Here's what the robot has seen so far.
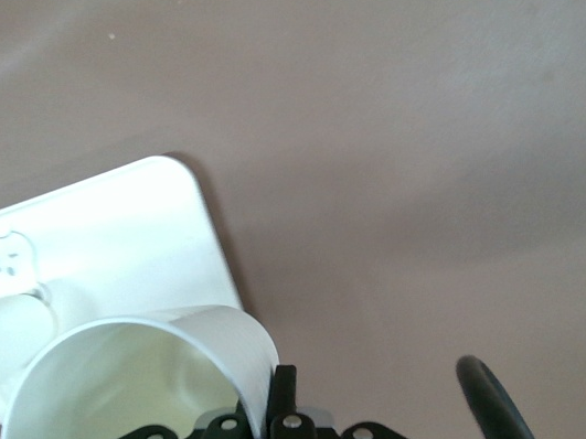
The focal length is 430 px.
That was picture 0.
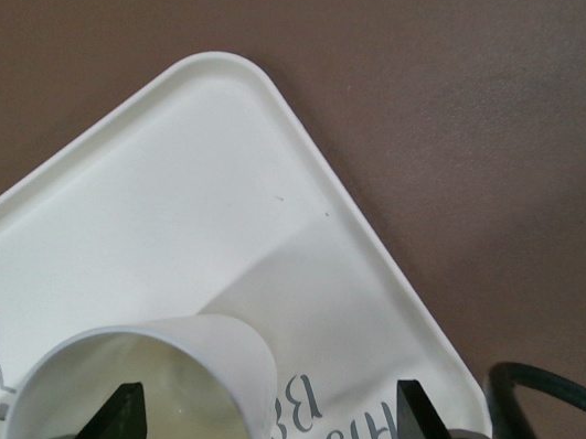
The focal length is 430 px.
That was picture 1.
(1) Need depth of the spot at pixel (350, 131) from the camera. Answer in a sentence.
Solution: It's 19.7 cm away.
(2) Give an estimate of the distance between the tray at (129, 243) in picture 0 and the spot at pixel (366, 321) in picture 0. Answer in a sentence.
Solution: I get 22.0 cm.
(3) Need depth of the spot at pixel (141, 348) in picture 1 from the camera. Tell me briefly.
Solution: 18.7 cm from the camera.
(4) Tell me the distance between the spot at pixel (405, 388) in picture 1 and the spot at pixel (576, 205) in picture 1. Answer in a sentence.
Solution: The distance is about 11.4 cm.
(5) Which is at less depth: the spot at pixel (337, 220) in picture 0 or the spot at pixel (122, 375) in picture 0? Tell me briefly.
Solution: The spot at pixel (122, 375) in picture 0, I think.
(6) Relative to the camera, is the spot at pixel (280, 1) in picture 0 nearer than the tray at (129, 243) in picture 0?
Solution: yes
